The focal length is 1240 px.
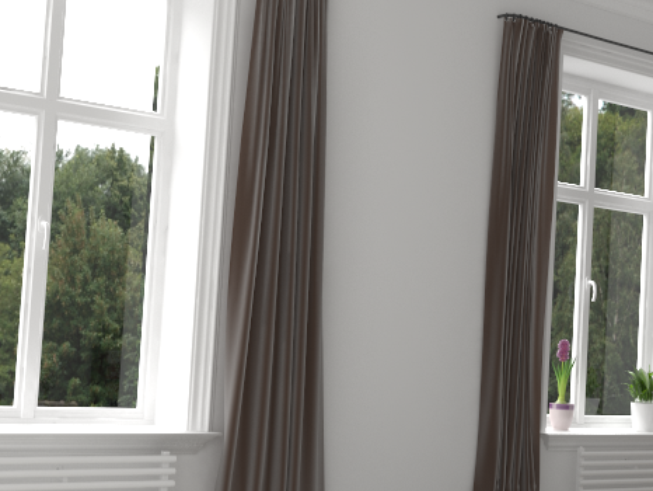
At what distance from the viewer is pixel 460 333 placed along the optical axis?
19.3ft

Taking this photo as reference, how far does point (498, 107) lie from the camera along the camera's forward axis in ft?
19.7

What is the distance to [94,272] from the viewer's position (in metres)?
5.21

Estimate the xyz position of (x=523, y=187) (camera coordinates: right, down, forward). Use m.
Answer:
(0.97, -0.28, 6.07)

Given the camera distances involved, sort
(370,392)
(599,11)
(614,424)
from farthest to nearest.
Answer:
(614,424)
(599,11)
(370,392)

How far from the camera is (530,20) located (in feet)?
19.9

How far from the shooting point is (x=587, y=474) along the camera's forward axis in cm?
618

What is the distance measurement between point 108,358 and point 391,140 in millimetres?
1598

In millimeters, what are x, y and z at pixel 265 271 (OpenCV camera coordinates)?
(-249, 107, 5122)

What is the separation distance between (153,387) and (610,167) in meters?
3.09

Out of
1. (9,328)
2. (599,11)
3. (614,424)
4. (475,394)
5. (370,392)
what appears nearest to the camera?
(9,328)

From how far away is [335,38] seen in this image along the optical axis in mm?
5507

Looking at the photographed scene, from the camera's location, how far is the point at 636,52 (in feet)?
21.8

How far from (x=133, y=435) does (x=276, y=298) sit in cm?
83

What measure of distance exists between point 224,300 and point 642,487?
2.64 metres

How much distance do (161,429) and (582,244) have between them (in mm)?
2860

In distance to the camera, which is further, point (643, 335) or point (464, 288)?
point (643, 335)

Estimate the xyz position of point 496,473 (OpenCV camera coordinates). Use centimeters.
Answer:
(81, 108, 585)

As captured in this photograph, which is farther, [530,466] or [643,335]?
[643,335]

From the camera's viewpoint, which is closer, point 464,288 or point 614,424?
point 464,288

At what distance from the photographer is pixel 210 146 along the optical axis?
5157 millimetres

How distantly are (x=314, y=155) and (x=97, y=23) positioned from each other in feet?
3.47

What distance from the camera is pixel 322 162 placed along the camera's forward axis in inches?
209
